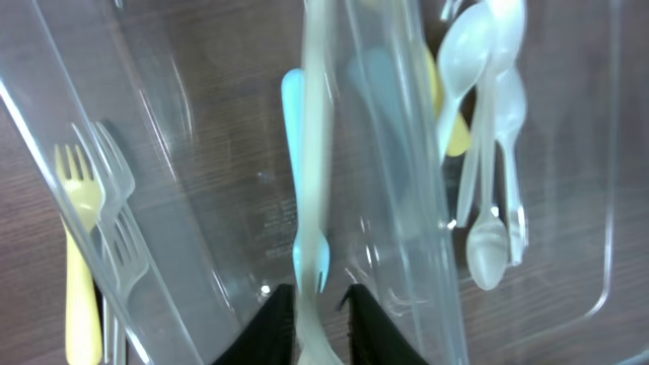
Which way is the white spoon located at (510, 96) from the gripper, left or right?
right
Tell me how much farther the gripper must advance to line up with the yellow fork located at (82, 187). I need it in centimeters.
approximately 11.1 centimeters
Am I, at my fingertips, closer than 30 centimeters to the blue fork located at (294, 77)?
yes
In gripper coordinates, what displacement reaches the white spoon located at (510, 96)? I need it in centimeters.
right: 13.1 centimeters, up: 2.6 centimeters and forward: 16.1 centimeters
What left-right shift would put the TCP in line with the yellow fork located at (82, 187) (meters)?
left: 0.151 meters
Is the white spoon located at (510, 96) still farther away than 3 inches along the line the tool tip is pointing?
yes
